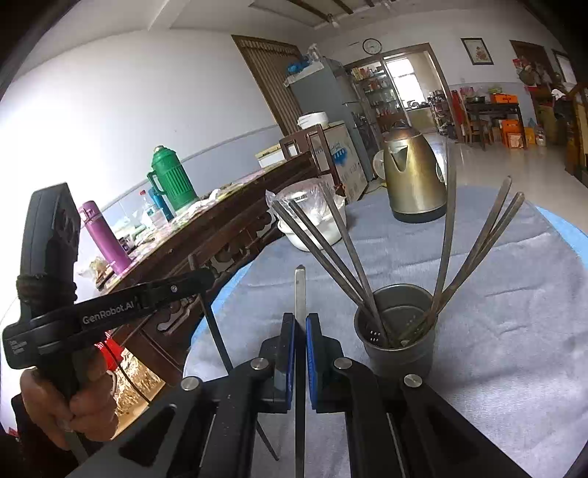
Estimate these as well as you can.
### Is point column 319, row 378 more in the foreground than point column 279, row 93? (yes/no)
Yes

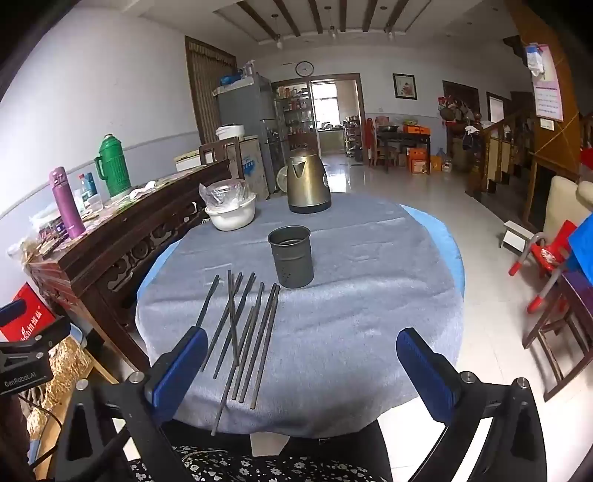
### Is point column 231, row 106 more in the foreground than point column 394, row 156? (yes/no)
Yes

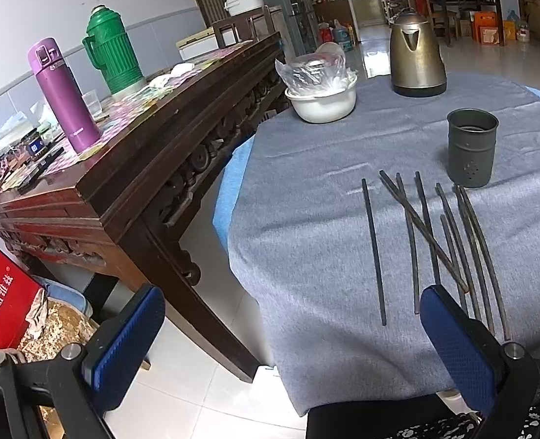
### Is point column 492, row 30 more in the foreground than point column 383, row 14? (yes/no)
Yes

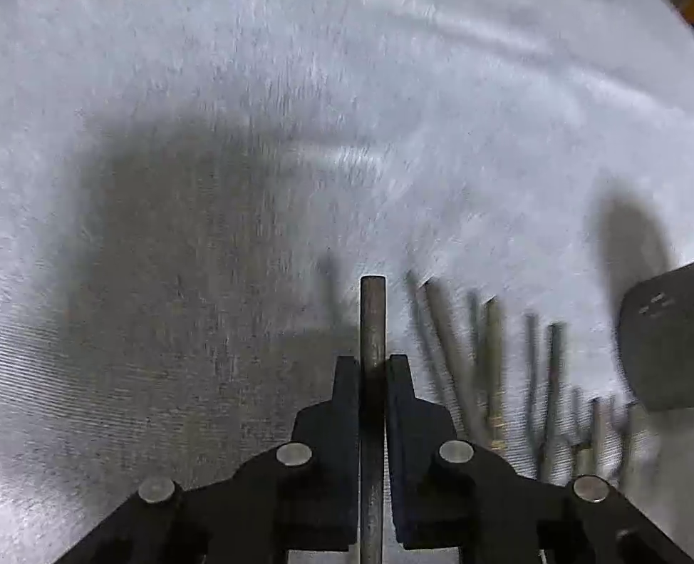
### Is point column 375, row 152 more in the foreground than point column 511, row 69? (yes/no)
Yes

